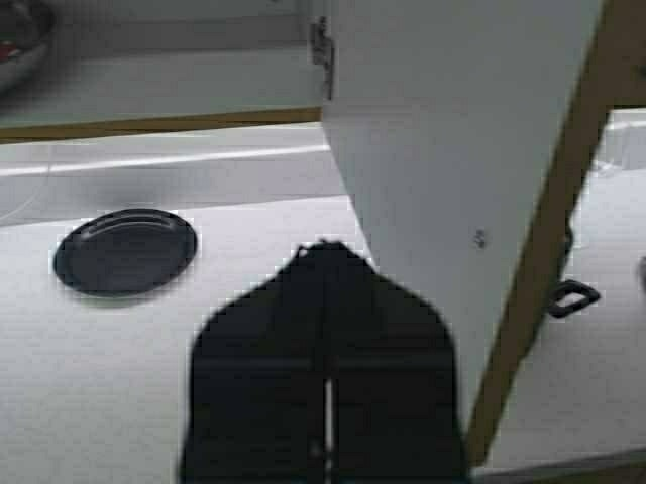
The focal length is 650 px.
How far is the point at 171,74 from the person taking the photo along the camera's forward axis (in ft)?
2.084

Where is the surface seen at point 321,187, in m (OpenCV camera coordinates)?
(-0.045, -0.057, 0.935)

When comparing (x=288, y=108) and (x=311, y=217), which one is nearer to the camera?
(x=288, y=108)

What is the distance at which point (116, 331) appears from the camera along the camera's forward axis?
0.768 m

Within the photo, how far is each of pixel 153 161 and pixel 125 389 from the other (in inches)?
12.55

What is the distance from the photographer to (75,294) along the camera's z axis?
2.675ft

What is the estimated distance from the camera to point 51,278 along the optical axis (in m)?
0.837

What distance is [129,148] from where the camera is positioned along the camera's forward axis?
34.27 inches

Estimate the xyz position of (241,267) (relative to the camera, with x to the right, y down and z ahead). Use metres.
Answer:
(-0.147, 0.054, 0.865)

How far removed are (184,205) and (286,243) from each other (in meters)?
0.158

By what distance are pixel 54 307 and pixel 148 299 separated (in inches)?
4.43

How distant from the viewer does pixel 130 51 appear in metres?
0.676

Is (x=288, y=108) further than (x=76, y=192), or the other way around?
(x=76, y=192)

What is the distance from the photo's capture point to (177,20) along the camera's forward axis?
29.52 inches

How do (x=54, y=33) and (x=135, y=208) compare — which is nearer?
(x=54, y=33)

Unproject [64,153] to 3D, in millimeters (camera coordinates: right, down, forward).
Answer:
(-381, -97, 861)

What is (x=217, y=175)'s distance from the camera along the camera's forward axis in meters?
0.904

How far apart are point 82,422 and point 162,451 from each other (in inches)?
3.66

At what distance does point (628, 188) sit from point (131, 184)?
2.541ft

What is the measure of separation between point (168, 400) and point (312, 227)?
336 millimetres

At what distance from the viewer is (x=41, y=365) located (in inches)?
28.51
